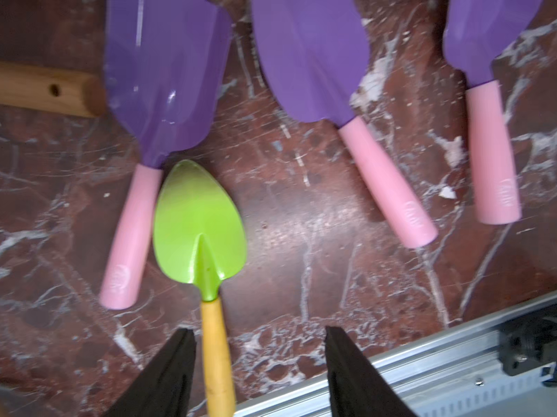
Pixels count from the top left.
- If the aim is to nudge the pink handle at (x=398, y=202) so it ends up nearer the pointed purple shovel at (x=310, y=33), should the gripper contact the pink handle on its right or left side from the camera's perspective?
= right
- Moving the pink handle away from the photo's centre by pushing: which side is the pusher on, right or left?
= left
- Counting sideways only, which of the pointed purple shovel at (x=310, y=33) or the green shovel at (x=198, y=229) sits farther from the right side of the frame?
= the green shovel
- After giving the photo a quarter turn to the right, is the gripper below or above the green shovel at (x=198, y=229)?
= below
